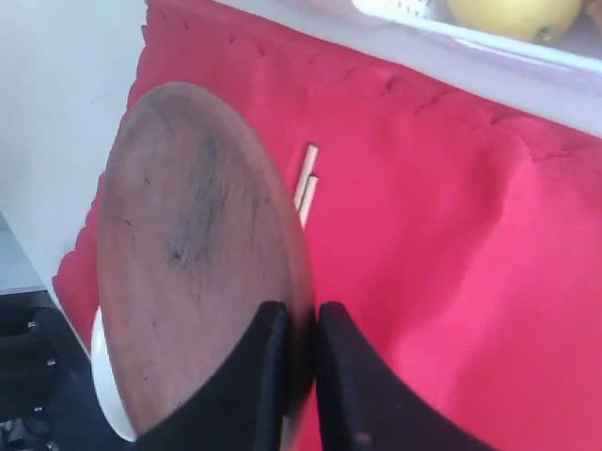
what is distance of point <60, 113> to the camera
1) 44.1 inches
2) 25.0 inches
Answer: 2)
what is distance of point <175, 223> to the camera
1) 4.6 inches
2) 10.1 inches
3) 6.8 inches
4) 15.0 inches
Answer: 3)
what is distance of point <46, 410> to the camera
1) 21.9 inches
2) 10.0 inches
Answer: 1)
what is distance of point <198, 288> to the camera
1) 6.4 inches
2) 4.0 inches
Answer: 1)
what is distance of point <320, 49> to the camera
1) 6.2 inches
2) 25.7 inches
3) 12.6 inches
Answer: 3)
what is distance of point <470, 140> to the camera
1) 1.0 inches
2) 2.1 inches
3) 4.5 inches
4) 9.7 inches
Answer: 4)
